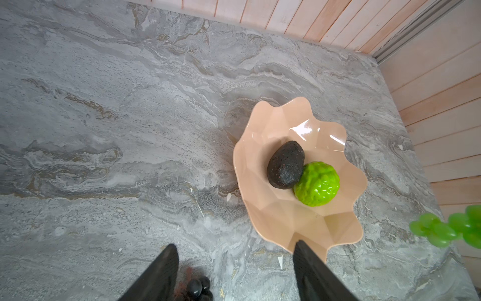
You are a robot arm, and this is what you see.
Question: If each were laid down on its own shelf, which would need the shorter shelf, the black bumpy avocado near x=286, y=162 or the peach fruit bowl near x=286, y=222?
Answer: the black bumpy avocado

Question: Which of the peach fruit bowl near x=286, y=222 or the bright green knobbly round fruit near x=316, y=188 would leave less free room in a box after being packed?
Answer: the peach fruit bowl

